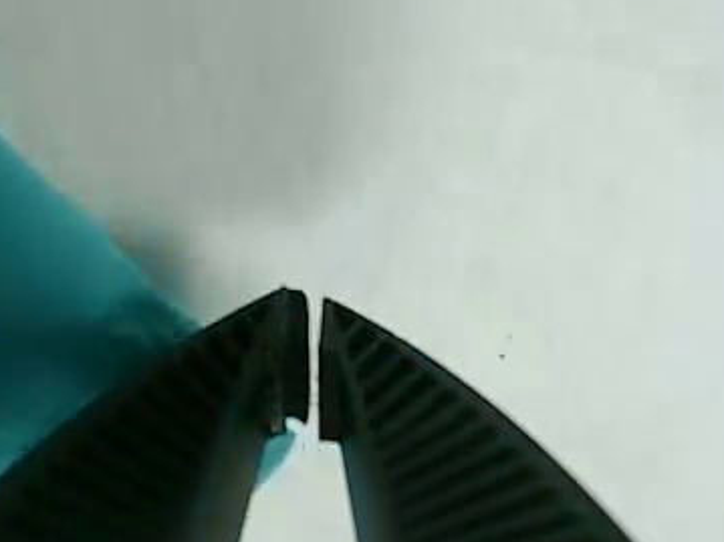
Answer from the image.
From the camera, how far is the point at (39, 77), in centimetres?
12.7 cm

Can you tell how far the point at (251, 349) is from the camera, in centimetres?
12.2 cm

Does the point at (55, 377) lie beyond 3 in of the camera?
yep

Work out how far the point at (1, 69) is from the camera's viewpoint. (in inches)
4.9 in

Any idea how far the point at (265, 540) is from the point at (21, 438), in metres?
0.043 m

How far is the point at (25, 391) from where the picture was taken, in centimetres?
13.4 cm

